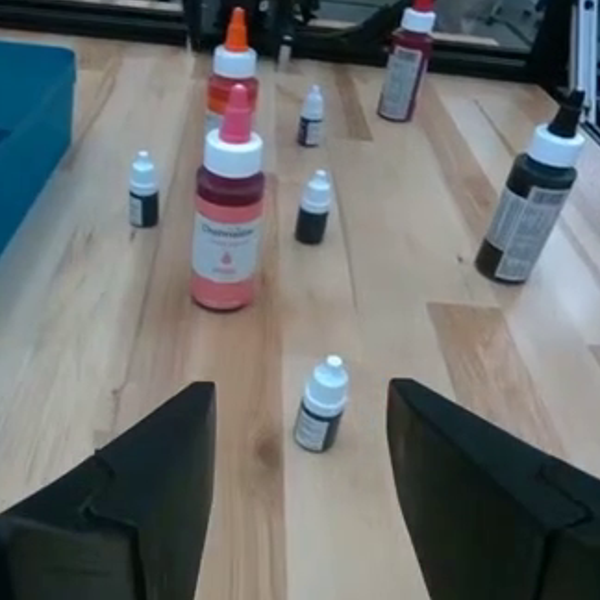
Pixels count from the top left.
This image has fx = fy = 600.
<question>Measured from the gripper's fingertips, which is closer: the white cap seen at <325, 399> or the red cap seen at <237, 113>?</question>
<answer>the white cap</answer>
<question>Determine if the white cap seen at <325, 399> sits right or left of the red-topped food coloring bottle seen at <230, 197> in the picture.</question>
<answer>right</answer>
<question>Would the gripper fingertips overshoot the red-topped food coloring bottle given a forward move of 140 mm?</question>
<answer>nope</answer>
